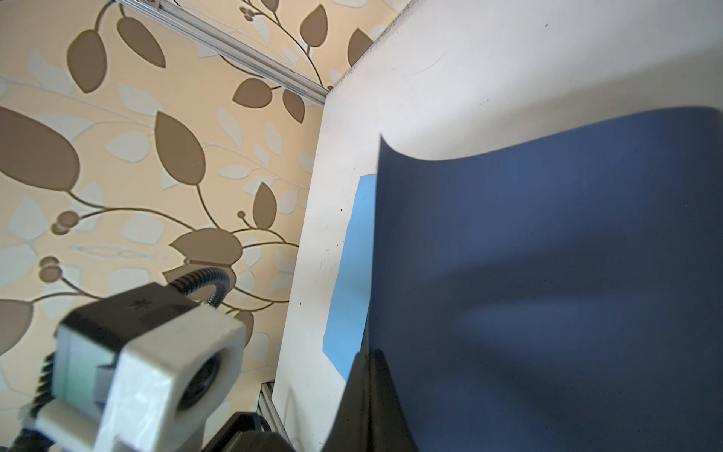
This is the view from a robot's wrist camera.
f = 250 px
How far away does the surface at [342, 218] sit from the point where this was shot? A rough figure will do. 45 cm.
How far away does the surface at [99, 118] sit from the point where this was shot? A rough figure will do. 48 cm.
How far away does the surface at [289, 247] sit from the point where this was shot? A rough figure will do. 67 cm.
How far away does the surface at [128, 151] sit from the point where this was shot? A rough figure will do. 50 cm.
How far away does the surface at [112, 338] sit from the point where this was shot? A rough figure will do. 9 cm.
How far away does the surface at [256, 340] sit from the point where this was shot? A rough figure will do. 62 cm.
